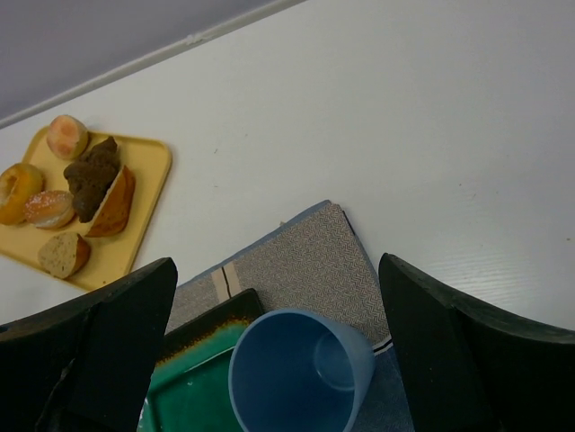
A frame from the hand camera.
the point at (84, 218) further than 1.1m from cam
no
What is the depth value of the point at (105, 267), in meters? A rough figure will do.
0.47m.
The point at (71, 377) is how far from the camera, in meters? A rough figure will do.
It's about 0.08m away.
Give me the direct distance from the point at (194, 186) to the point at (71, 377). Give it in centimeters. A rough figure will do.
Best guess: 39cm.
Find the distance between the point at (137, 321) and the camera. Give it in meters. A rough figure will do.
Somewhere near 0.11m.
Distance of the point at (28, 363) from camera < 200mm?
yes
